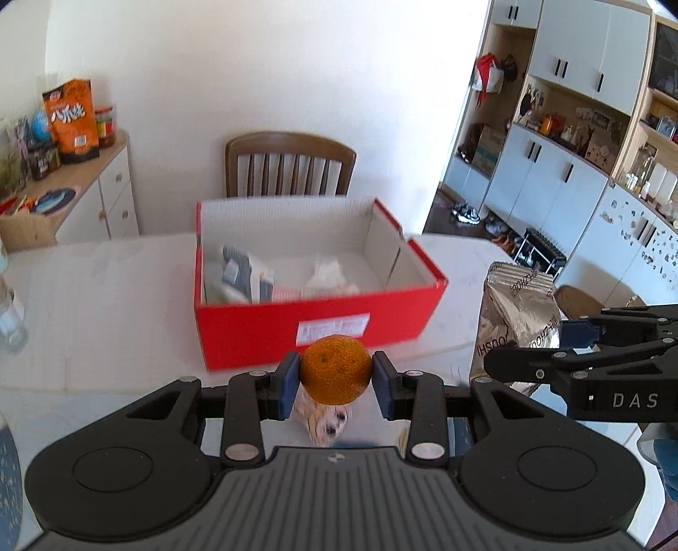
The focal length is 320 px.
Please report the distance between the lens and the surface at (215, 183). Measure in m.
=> ~1.068 meters
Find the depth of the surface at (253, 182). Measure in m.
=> ~1.073 meters
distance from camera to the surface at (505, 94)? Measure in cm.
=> ~222.8 centimeters
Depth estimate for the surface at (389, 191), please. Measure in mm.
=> ~1313 millimeters
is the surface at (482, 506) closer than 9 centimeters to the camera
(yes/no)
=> yes
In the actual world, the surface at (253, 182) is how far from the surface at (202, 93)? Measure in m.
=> ~0.377 meters
